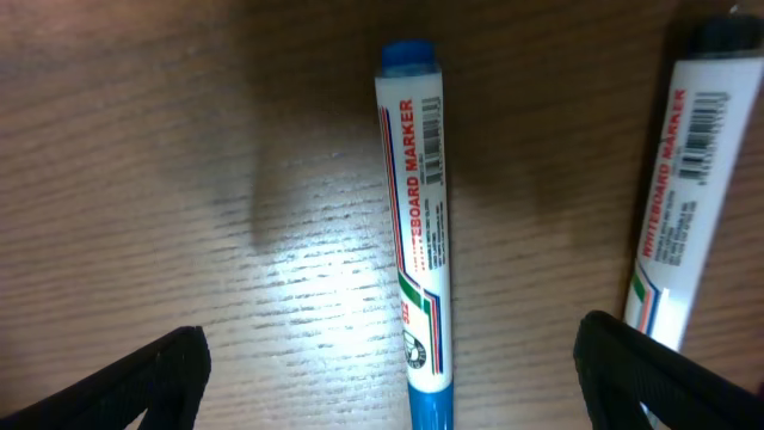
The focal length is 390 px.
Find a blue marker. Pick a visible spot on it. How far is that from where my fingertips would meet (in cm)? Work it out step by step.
Where the fingertips would meet: pixel (377, 355), depth ~ 9.5 cm
Blue marker: pixel (410, 81), depth ~ 8.6 cm
Ahead = object depth - fingertip depth = 8.6 - 9.5 = -0.9 cm
Right of the fingertips ~ 0.7 cm
Down from the fingertips ~ -6.4 cm
Total distance = sqrt(ahead**2 + right**2 + down**2) = sqrt((-0.9)**2 + 0.7**2 + (-6.4)**2) = 6.5 cm
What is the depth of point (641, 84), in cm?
9.9
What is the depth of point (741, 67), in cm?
8.3
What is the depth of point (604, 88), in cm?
10.0
